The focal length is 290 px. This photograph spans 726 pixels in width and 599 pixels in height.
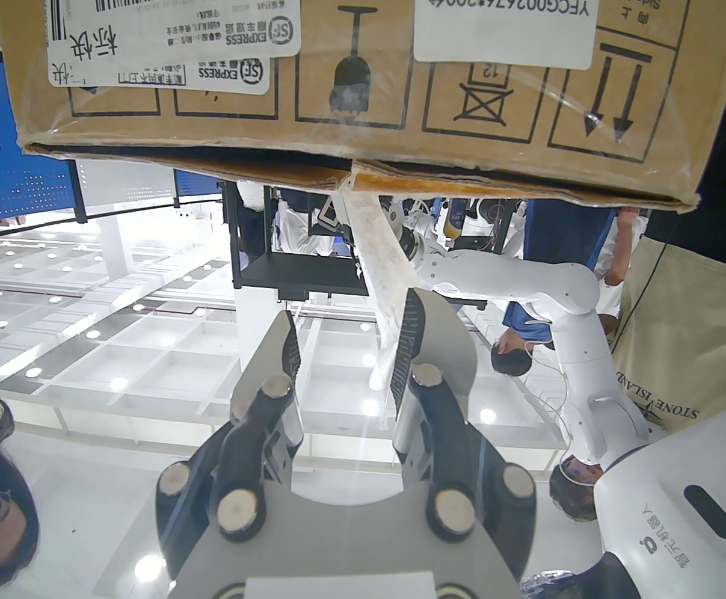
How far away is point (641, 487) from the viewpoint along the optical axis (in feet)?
1.186

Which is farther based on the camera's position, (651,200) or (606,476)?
(606,476)

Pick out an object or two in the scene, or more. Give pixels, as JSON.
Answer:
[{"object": "peeled clear tape strip", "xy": [378, 266]}]

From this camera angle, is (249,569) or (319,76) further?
(319,76)

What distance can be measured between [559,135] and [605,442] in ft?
2.046

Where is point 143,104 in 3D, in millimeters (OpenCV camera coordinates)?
(-67, -59, 82)

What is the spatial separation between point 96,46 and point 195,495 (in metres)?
0.126

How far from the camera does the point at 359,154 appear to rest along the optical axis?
8.8 cm

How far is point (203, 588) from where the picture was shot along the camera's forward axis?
0.045 metres

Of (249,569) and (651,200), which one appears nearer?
(249,569)

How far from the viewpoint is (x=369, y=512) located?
5.6 centimetres

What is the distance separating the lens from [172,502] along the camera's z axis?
0.200 ft

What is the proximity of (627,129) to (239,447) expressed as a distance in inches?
5.50

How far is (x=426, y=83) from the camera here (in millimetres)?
79

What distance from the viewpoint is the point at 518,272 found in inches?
18.66

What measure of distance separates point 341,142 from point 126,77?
0.068 meters

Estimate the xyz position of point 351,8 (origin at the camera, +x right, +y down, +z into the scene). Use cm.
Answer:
(-0.3, -7.8, 7.1)

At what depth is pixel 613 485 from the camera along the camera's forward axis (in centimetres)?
41.0
